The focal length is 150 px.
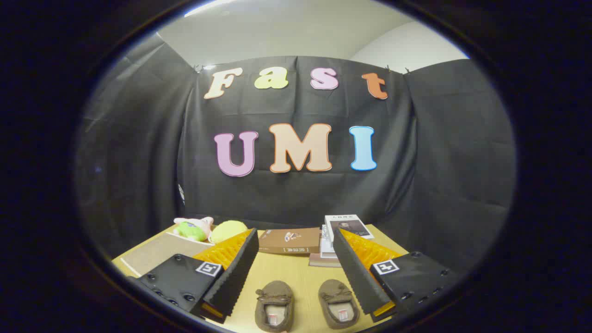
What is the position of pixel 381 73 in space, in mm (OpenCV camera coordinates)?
(653, -906, 823)

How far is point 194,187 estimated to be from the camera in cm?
84.5

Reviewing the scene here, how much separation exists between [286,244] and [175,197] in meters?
0.872

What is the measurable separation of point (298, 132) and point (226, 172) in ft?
1.712

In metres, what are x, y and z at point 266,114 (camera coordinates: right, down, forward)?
(-0.202, -0.406, 0.850)

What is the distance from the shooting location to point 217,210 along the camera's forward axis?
88.4 centimetres

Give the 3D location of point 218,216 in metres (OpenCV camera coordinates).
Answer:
(-0.548, 0.344, 0.887)

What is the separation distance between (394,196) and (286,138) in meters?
0.846

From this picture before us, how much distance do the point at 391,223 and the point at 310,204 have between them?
26.25 inches

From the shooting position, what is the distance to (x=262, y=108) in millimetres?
846

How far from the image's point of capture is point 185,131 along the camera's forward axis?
77.4cm

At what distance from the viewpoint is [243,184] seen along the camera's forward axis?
883mm

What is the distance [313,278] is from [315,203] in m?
0.568

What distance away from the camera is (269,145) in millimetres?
869

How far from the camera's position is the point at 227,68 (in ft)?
2.616

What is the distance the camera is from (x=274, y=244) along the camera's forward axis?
504 mm

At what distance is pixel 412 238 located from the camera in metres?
0.802

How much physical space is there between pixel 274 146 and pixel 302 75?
615 millimetres
